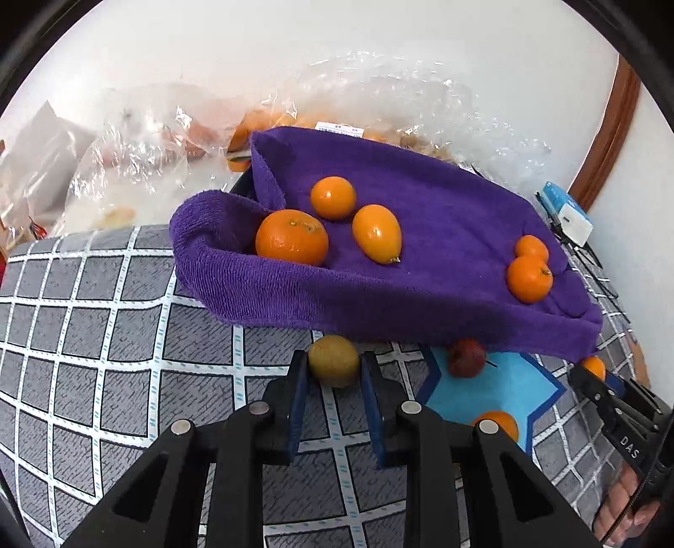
Input: What's the camera depth reading for the greenish fruit at pixel (333, 366)?
A. 0.235 meters B. 0.023 meters C. 0.108 meters D. 0.049 meters
Output: C
Input: How far is the purple towel at pixel (421, 269) from the oval yellow fruit at pixel (376, 233)?
A. 0.026 meters B. 0.046 meters
Output: B
Input: does the camera sit more than 0.11 meters from the oval yellow fruit at pixel (376, 233)
A. Yes B. No
Output: A
Input: Is the blue star at pixel (505, 387) nearer than 0.07 meters to the camera or not?
A. No B. Yes
Output: A
Input: Compute the depth of the purple towel at pixel (421, 269) in camera coordinates.
A. 0.177 meters B. 0.095 meters
Output: A
Input: What's the camera depth reading for the red fruit at pixel (465, 358)?
A. 0.059 meters B. 0.123 meters
Output: B
Input: Which one is less deep in the scene, the spot at pixel (453, 443) or the spot at pixel (479, 409)?
A. the spot at pixel (453, 443) B. the spot at pixel (479, 409)
Output: A
